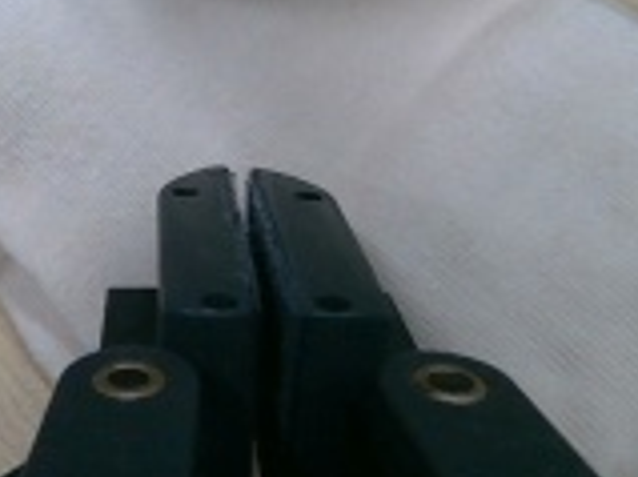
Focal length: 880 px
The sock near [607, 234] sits 100 mm from the camera.
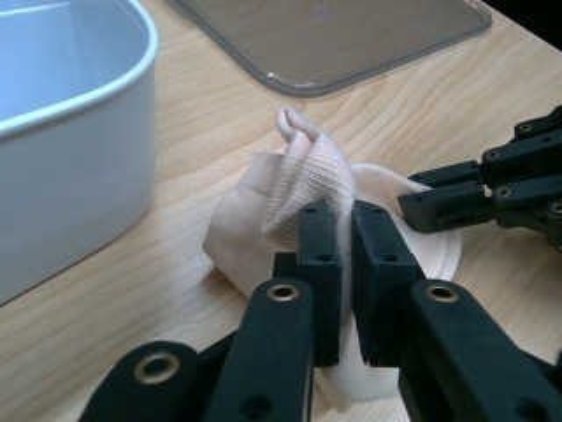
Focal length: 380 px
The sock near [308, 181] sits 110 mm from the camera.
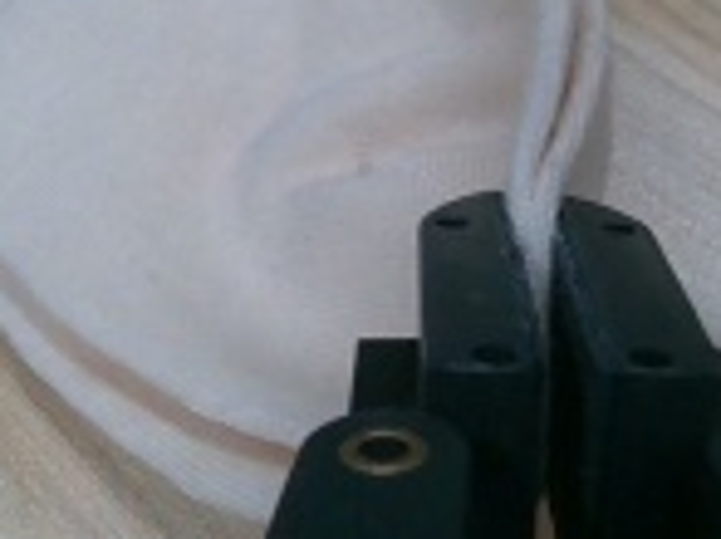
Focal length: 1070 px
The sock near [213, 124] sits 128 mm from the camera.
